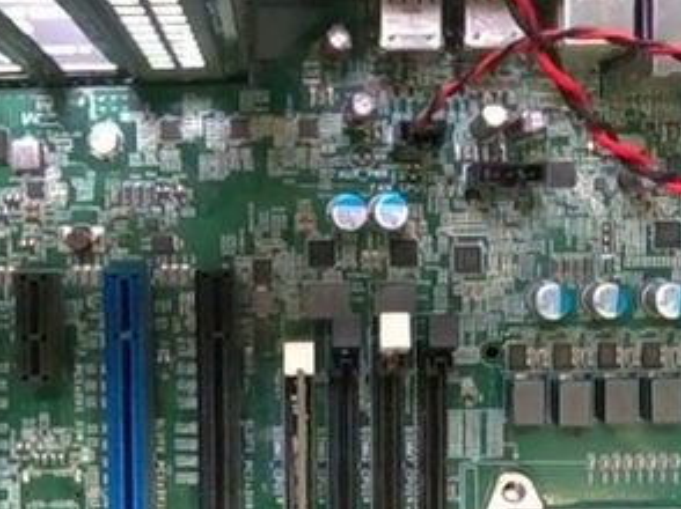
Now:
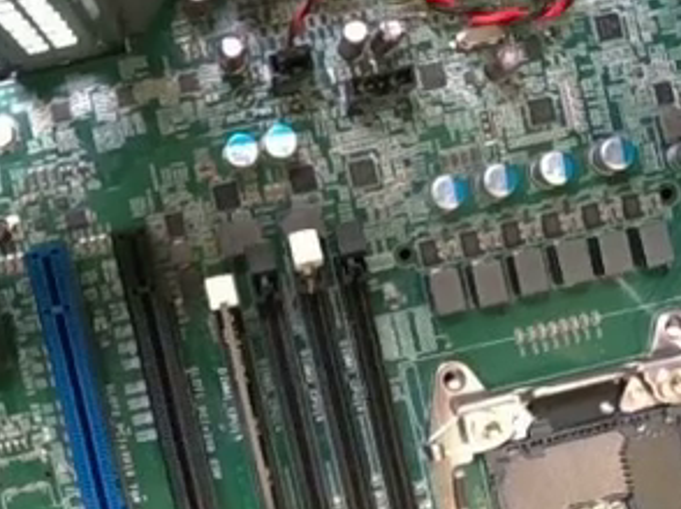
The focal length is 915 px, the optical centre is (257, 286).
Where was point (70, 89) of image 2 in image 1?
[185, 108]
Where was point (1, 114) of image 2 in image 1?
[108, 119]
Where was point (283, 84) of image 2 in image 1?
[407, 152]
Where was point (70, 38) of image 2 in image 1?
[199, 61]
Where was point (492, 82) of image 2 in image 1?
[623, 193]
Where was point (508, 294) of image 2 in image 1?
[590, 419]
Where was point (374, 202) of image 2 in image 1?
[471, 292]
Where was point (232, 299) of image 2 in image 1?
[309, 366]
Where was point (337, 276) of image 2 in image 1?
[417, 362]
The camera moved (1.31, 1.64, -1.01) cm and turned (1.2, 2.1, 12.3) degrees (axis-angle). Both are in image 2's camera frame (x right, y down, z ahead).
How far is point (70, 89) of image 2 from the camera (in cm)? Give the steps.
In image 1: (185, 108)
Lens distortion: small
Without the rotation = (185, 108) rotated by (-1.2, -2.1, -12.3) degrees = (117, 150)
Parallax in y = 150 - 89 = 61 px
Pixels from centre = 150 - 286 = -136 px
Depth = (focal length * move down - pixels from centre * move ahead) / parallax = (915 * 1.64 - (-136) * (-1.01)) / 61 = (1500.6 - 137.36) / 61 = 1363.24 / 61 = 22.3 cm
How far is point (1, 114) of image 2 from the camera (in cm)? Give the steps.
In image 1: (108, 119)
Lens distortion: small
Without the rotation = (108, 119) rotated by (-1.2, -2.1, -12.3) degrees = (44, 177)
Parallax in y = 177 - 114 = 63 px
Pixels from centre = 177 - 286 = -109 px
Depth = (focal length * move down - pixels from centre * move ahead) / parallax = (915 * 1.64 - (-109) * (-1.01)) / 63 = (1500.6 - 110.09) / 63 = 1390.51 / 63 = 22.1 cm
